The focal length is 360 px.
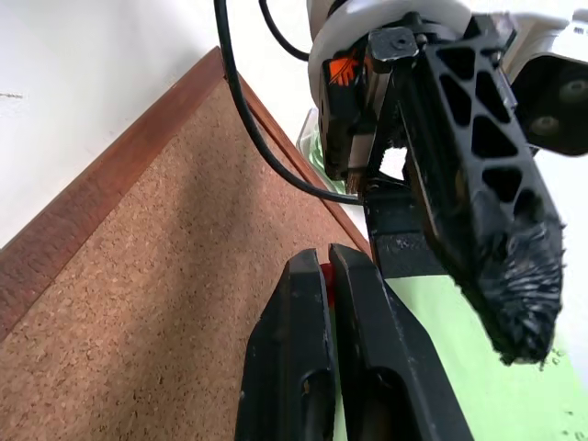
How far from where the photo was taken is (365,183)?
5.32 inches

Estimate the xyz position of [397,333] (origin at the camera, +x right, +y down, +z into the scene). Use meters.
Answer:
(0.019, 0.020, 0.063)

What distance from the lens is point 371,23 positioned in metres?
0.104

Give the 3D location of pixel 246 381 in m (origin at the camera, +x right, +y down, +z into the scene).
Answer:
(-0.007, 0.026, 0.059)

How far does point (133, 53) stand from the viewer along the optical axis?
232 mm

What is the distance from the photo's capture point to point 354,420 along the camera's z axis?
6.3cm

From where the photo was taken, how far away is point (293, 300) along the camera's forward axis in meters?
0.071

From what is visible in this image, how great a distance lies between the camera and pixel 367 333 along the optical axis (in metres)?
0.063

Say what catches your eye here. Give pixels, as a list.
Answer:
- red pushpin (326, 274)

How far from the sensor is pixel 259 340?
65mm

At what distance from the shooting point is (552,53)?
4.03 inches
